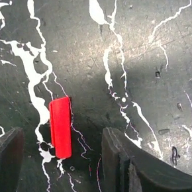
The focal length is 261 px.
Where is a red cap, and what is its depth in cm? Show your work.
Pixel: (60, 127)
Opposite edges: (59, 97), (62, 159)
Apparent span = sqrt((62 - 59)^2 + (159 - 97)^2) = 62 px
Actual span: about 4.2 cm
Distance from the camera = focal length * actual span / apparent span = 261 * 4.2 / 62 = 17.7 cm
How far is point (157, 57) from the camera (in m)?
0.171
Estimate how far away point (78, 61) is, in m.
0.179
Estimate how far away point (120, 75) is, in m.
0.176
